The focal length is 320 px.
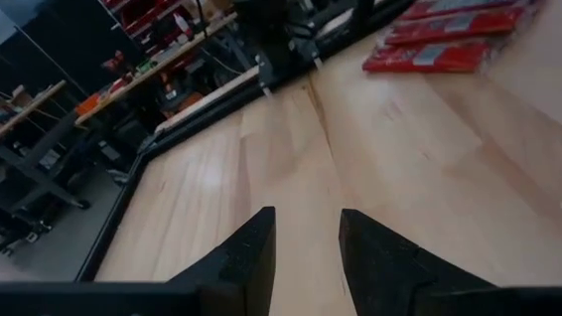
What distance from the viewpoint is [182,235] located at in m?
0.413

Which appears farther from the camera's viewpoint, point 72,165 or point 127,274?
point 72,165

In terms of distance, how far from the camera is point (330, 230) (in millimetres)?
292

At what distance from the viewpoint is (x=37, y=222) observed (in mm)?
3203

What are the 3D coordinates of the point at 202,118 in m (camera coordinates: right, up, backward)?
(-0.155, 0.077, -0.636)

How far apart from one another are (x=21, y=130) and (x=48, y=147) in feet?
1.397

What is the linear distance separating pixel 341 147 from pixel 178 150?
380mm

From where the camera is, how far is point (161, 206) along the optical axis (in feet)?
1.649

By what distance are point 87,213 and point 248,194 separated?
3.195 meters

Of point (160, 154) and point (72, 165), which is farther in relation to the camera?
point (72, 165)

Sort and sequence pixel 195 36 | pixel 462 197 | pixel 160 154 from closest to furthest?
1. pixel 462 197
2. pixel 160 154
3. pixel 195 36

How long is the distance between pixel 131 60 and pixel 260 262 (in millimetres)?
3441

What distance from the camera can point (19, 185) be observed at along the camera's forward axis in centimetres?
314.6

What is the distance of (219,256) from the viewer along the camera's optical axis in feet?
0.229

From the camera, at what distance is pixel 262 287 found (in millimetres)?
76

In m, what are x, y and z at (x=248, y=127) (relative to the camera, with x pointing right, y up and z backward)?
(-0.053, 0.050, -0.538)

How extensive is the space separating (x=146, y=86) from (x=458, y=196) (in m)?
2.853

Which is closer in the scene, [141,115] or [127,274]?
[127,274]

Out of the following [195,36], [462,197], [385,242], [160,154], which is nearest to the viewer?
[385,242]

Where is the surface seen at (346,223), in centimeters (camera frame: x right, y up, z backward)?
(2.0, -2.0, -9.8)

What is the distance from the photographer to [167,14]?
9.641 ft

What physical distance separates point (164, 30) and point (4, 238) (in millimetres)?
2689

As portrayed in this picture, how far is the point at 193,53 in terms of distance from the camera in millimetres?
2715
